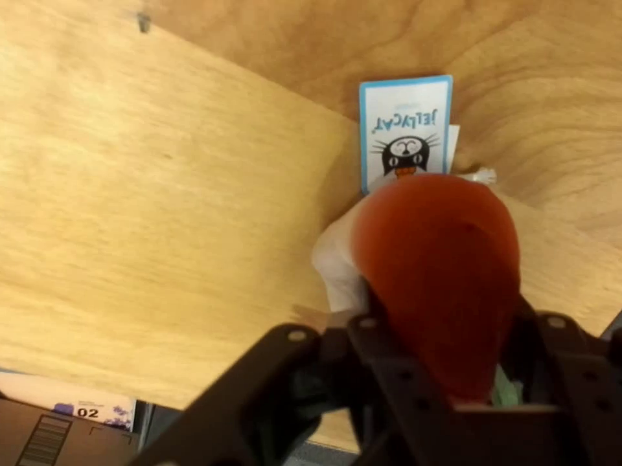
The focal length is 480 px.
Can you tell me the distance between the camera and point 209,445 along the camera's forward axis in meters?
0.085

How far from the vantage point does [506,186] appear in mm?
179

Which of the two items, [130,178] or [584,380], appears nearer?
[584,380]

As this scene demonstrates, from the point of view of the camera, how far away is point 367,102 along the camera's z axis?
0.159 metres

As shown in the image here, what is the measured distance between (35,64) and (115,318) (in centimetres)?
9.6

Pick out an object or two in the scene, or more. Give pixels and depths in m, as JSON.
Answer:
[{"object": "small Jellycat tag", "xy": [408, 117], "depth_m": 0.162}]

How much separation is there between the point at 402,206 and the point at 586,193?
93 mm

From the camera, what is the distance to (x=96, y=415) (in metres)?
0.645

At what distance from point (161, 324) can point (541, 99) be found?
0.557 feet

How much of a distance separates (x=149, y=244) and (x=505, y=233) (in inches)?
4.95

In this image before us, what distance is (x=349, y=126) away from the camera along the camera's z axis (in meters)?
0.165

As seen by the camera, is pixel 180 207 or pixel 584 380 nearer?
pixel 584 380

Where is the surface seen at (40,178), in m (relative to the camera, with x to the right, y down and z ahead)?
(-0.090, -0.018, 0.168)

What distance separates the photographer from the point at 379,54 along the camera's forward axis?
155 mm

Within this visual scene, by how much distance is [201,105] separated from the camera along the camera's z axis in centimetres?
15.9

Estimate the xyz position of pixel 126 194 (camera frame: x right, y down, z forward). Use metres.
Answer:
(-0.064, -0.013, 0.172)

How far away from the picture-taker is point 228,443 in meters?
0.086

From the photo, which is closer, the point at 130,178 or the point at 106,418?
the point at 130,178
